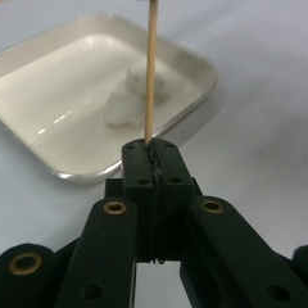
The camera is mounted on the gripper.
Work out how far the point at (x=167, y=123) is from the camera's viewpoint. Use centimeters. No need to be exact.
19 cm.
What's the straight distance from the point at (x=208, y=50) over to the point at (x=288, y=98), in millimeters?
84 mm.
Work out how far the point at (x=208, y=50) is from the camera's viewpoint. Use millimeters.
269 mm.
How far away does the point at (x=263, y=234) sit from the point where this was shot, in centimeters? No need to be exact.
16 cm.
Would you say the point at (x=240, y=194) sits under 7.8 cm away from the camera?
No.
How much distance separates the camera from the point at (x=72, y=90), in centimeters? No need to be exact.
22 cm.
